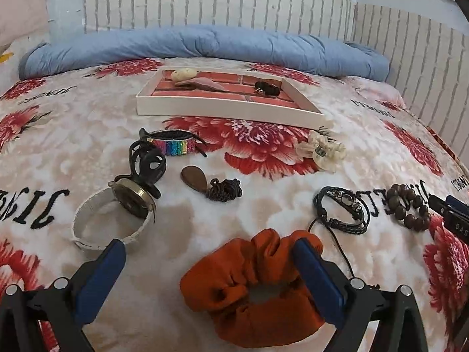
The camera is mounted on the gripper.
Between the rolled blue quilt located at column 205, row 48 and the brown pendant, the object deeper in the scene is the rolled blue quilt.
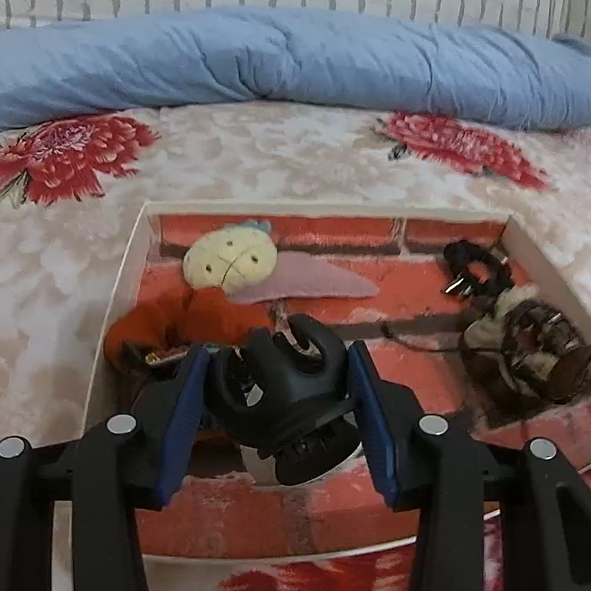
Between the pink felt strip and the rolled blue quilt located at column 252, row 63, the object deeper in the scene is the rolled blue quilt.
